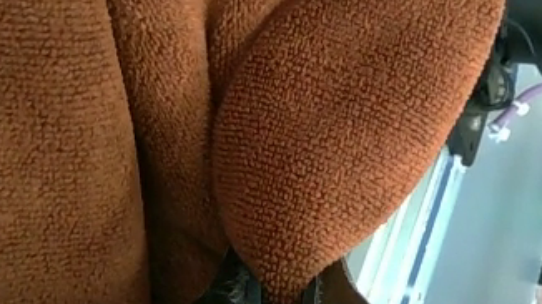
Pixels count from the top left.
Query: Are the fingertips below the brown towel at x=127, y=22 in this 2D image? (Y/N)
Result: Y
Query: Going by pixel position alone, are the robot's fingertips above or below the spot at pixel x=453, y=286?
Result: above
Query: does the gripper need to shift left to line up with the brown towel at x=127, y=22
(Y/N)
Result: Y
